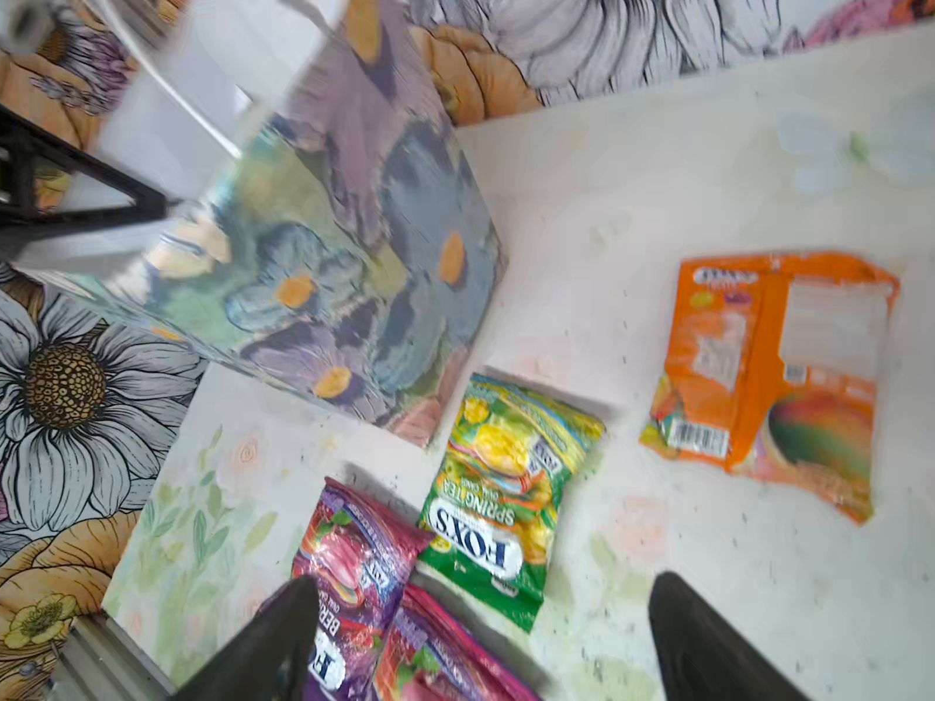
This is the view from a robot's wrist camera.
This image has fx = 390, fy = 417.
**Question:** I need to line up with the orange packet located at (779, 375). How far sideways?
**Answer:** right 0.188 metres

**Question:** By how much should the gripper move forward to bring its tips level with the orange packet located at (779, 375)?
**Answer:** 0.163 metres

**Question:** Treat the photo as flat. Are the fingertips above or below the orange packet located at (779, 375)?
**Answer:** below

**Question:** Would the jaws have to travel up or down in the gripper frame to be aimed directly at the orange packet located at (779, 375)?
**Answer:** down

